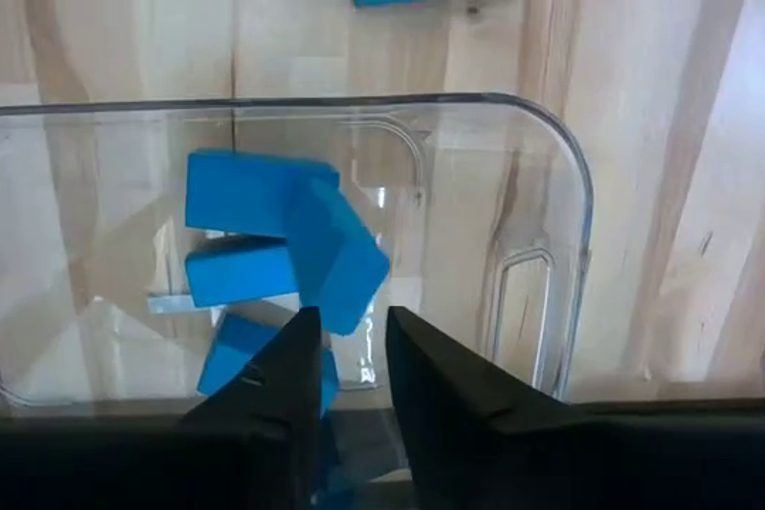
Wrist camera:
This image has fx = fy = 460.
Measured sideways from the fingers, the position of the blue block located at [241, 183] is 1.7 in to the left.
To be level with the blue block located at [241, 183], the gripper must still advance 3.4 in.
